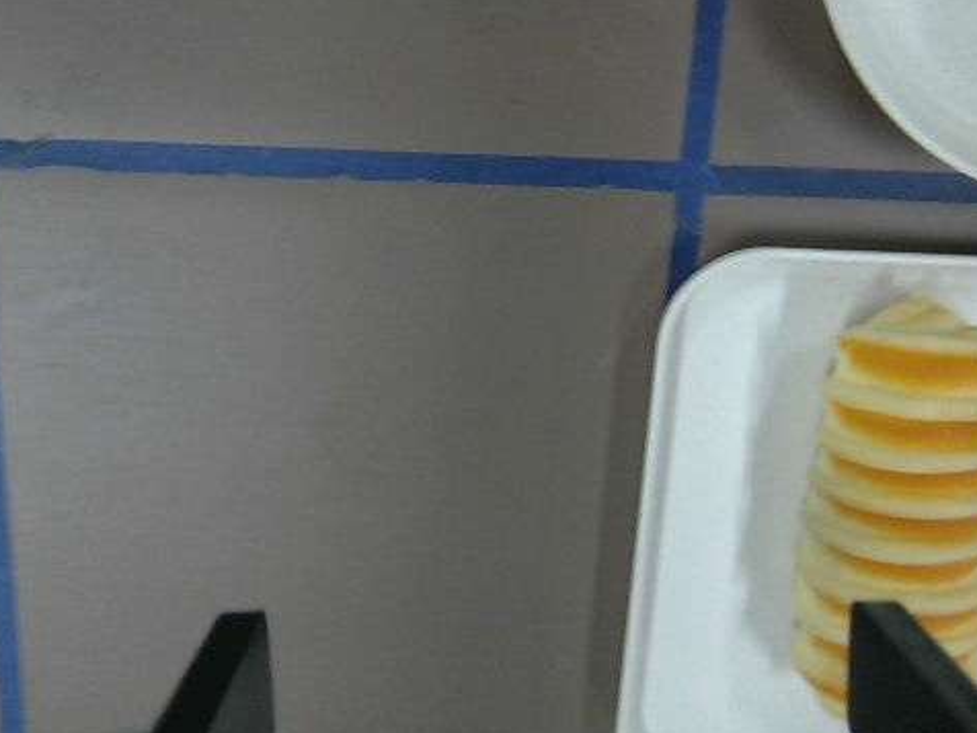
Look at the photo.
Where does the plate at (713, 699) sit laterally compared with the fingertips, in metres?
right by 0.074
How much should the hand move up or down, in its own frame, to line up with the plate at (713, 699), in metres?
down by 0.120
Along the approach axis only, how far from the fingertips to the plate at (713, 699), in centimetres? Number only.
19.2
